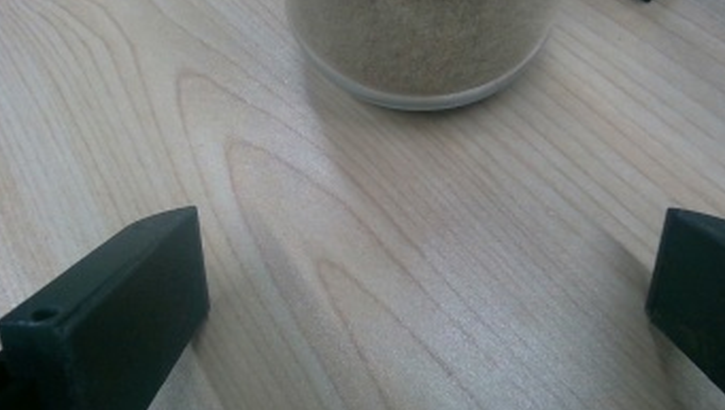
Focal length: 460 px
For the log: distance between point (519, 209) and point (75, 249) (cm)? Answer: 12.1 cm.
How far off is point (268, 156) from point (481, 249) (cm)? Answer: 6.6 cm.
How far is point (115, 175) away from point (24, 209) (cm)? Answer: 2.6 cm.
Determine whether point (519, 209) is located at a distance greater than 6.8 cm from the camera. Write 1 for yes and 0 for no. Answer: 1
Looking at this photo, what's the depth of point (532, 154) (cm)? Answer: 13.3 cm.
